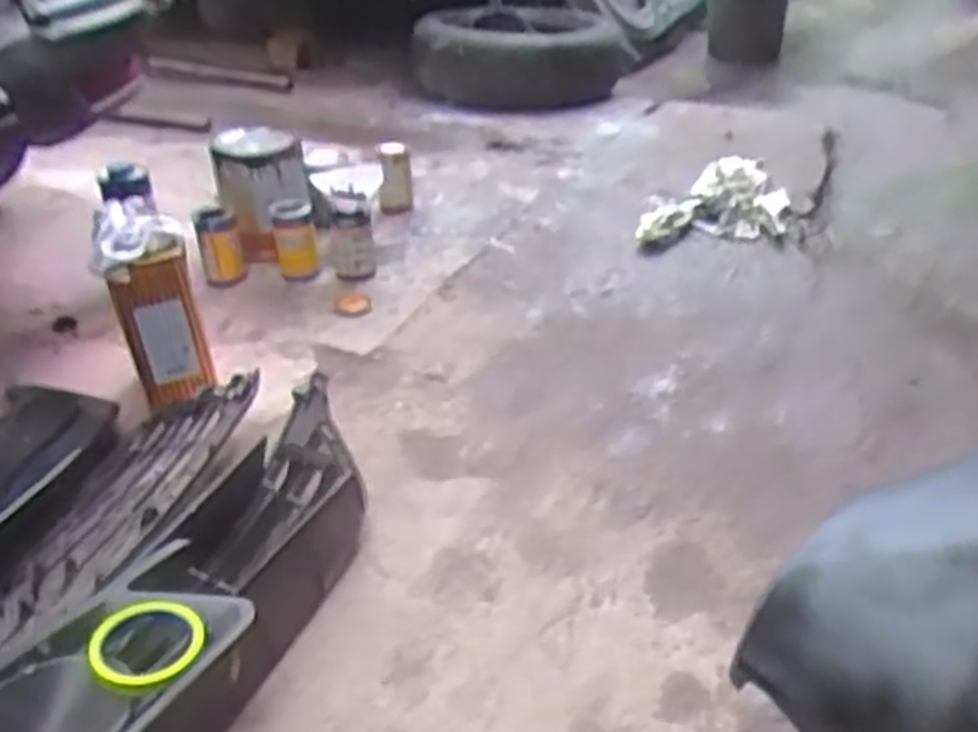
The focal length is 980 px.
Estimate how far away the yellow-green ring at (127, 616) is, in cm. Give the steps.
Edges: (86, 643), (206, 642)
Actual size: about 10.9 cm
Apparent size = sqrt((206 - 86)^2 + (643 - 642)^2) = 120 px
Depth = focal length * actual size / apparent size = 980 * 10.9 / 120 = 89.0 cm
